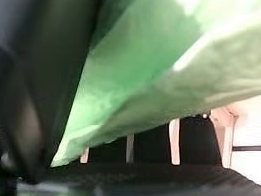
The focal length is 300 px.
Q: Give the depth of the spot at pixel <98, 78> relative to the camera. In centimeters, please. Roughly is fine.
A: Its depth is about 10 centimeters.
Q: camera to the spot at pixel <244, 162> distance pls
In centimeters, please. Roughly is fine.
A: About 46 centimeters from the camera.
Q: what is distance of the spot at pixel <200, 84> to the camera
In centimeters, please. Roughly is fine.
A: It's 9 centimeters away.
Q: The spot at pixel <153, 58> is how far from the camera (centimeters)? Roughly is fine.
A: That's 9 centimeters.
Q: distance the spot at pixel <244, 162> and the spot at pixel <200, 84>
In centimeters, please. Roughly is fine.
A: They're about 41 centimeters apart.
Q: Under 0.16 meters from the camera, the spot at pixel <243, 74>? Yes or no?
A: Yes
